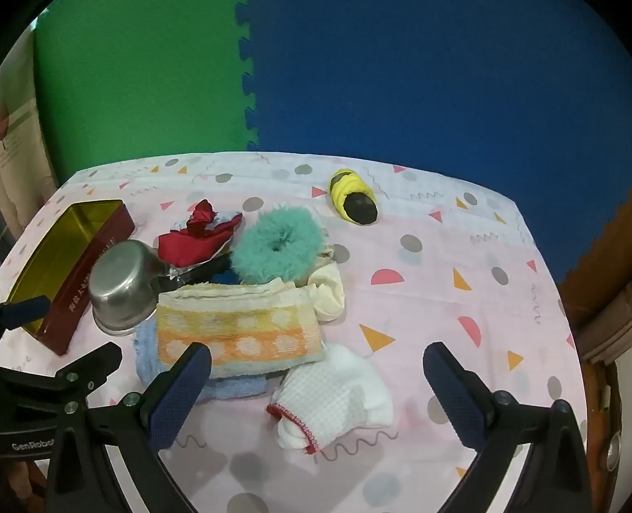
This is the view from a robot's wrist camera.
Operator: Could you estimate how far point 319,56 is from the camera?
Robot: 0.333 m
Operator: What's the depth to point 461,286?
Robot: 0.268 m
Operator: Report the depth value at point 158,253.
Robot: 0.239 m
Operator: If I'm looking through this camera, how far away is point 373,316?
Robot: 0.241 m
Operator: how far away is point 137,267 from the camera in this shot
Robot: 0.219 m
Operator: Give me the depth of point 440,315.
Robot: 0.242 m
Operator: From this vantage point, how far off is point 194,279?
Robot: 0.214 m
